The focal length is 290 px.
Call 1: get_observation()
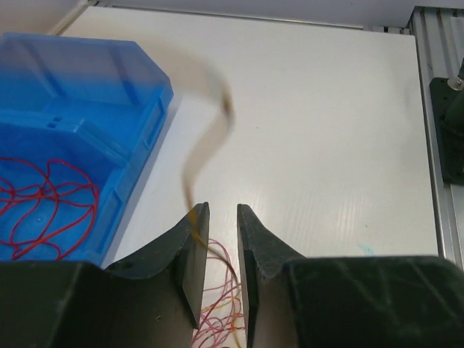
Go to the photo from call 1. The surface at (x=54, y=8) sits 0.640 metres from the camera.
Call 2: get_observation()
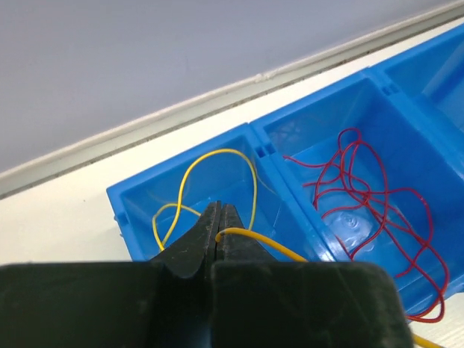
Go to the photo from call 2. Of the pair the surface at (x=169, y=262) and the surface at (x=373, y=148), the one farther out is the surface at (x=373, y=148).
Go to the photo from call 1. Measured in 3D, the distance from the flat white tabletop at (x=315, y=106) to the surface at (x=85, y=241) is 0.369 metres.
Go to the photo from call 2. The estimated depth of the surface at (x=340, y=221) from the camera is 0.357 metres.
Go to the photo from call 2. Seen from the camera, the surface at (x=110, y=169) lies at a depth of 0.404 metres.
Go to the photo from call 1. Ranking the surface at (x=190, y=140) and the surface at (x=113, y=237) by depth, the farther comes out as the surface at (x=190, y=140).
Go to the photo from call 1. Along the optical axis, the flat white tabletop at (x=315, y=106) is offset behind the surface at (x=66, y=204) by 0.080 metres.
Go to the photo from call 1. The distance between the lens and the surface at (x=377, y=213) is 0.354 metres.
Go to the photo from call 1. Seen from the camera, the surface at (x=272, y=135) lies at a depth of 0.433 metres.
